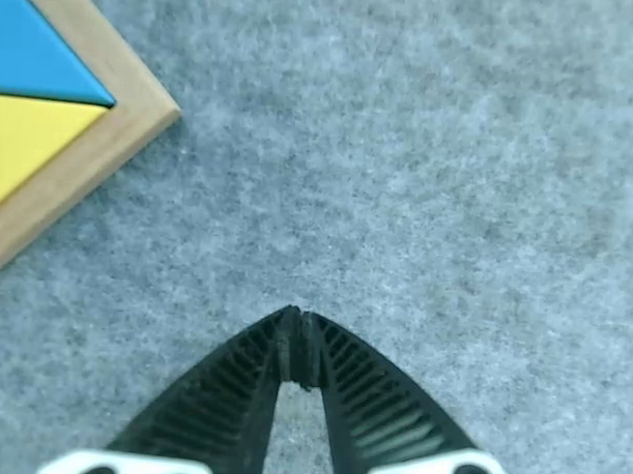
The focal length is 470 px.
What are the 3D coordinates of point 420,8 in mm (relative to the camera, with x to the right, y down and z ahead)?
(28, -61, 124)

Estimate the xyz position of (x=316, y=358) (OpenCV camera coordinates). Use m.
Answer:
(0.000, 0.028, 0.109)

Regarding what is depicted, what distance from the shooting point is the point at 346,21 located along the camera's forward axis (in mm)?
124

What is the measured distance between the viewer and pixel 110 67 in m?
0.116

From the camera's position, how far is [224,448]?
0.266 feet

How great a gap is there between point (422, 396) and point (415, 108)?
0.076 m

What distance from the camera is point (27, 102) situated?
0.379 ft

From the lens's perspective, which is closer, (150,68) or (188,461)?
(188,461)

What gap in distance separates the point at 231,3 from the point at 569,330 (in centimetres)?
13.2

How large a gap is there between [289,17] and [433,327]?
9.5 cm

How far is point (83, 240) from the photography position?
13.1 centimetres

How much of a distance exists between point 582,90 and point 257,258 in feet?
0.336

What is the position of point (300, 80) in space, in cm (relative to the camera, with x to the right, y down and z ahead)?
(-0.4, -4.2, 12.6)

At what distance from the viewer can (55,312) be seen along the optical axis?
0.437 ft

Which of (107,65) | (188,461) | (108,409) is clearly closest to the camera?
(188,461)

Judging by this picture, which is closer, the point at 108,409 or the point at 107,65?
the point at 107,65

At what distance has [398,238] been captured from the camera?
0.435 feet

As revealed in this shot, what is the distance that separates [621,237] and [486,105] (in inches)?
2.20

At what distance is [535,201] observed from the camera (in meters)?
0.132

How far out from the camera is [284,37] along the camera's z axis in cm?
12.4

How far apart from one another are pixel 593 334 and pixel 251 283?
102mm

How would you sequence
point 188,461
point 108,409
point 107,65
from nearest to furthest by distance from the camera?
point 188,461
point 107,65
point 108,409
